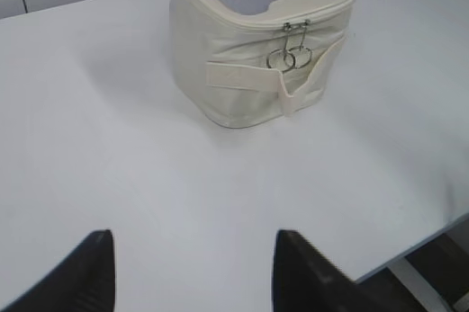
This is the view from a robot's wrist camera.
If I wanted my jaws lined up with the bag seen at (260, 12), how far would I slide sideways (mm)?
67 mm right

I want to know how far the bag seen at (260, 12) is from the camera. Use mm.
417 mm

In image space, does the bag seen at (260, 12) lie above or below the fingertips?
above

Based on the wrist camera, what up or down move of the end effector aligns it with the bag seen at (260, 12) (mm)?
39 mm up

